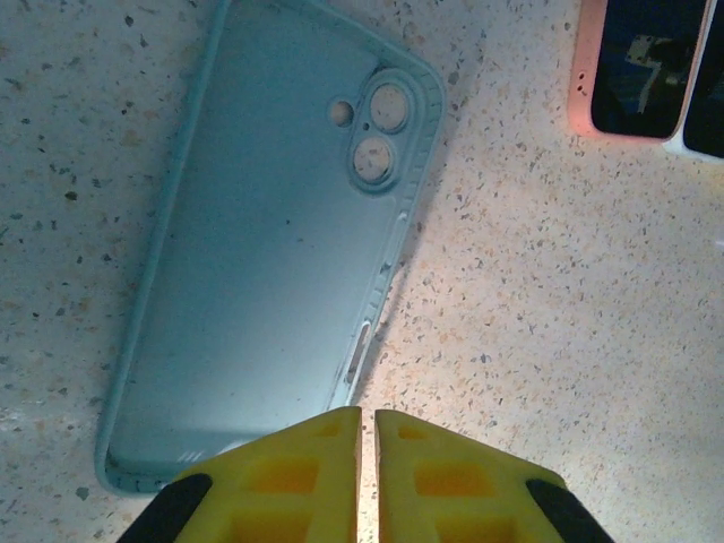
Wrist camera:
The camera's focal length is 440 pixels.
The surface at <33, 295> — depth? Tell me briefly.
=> 11 centimeters.
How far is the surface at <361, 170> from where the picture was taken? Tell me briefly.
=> Its depth is about 15 centimeters.
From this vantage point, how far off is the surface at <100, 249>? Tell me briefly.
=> The surface at <100, 249> sits about 12 centimeters away.
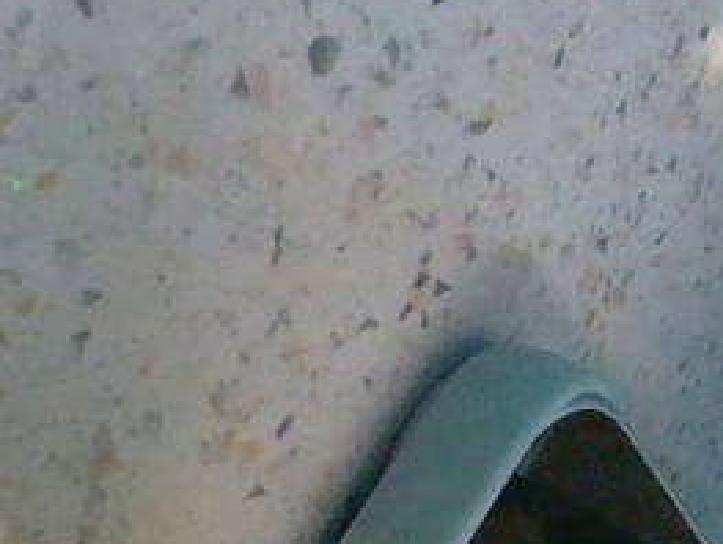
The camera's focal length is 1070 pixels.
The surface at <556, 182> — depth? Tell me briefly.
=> 12 centimeters.
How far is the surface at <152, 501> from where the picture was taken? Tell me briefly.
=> Its depth is about 8 centimeters.
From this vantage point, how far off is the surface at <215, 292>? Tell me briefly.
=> The surface at <215, 292> sits about 8 centimeters away.
